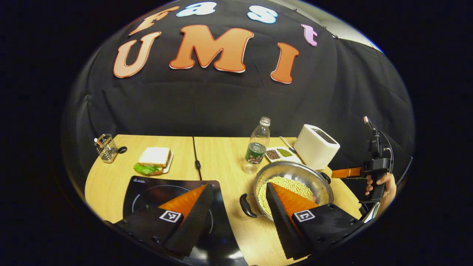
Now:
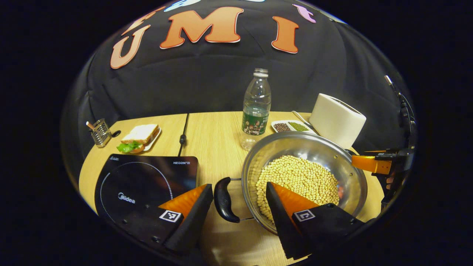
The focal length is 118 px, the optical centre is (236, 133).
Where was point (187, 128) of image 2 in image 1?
[196, 152]
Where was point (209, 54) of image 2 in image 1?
[216, 82]
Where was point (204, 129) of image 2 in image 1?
[211, 154]
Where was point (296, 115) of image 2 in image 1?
[283, 141]
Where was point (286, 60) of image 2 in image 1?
[279, 91]
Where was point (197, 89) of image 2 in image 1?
[201, 114]
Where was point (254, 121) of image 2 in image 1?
[256, 155]
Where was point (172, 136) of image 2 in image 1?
[184, 160]
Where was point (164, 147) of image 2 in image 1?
[180, 170]
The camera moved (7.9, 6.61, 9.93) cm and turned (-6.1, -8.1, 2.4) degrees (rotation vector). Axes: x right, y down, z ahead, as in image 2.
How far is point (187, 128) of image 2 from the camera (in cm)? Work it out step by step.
Same point in image 1: (196, 152)
Lens distortion: small
Corrected for the turn = (196, 152) rotated by (6.1, 8.1, -2.4) degrees = (215, 140)
Disparity in x = 215 − 187 = 28 px
Pixels from centre = 215 − 236 = -21 px
Depth = (focal length × move right − pixels from centre × move ahead) / disparity = (118 × 7.9 − (-21) × 9.93) / 28 = (932.2 − (-208.53)) / 28 = 1140.73 / 28 = 40.7 cm
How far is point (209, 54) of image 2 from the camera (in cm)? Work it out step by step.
Same point in image 1: (216, 82)
Lens distortion: too large to triangulate
Estimated depth ≈ 39.5 cm
